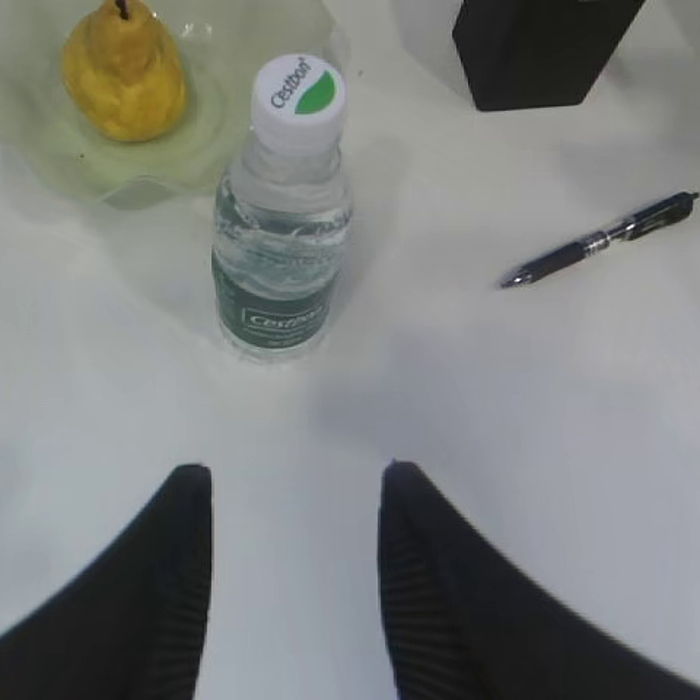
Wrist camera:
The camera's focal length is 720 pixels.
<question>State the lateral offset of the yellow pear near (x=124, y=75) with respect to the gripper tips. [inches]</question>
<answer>left: 3.5</answer>
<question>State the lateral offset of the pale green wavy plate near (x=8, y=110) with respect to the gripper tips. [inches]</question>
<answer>left: 6.3</answer>
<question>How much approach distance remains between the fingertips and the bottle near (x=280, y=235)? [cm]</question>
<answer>17.0</answer>
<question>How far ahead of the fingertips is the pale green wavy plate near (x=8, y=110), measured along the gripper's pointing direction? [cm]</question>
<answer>32.4</answer>
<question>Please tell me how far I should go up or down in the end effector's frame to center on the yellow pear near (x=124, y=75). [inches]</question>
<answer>up: 2.4</answer>
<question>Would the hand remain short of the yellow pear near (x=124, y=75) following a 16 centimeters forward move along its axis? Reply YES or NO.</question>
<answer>YES.</answer>
